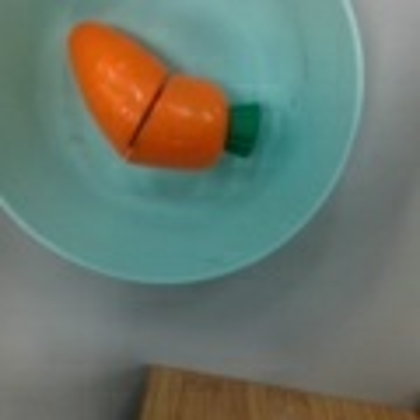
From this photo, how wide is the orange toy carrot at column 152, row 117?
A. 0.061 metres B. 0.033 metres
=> B.
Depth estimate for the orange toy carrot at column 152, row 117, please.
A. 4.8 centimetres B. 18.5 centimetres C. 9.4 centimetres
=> B.
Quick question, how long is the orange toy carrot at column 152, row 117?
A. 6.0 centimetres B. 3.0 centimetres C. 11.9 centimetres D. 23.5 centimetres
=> A.
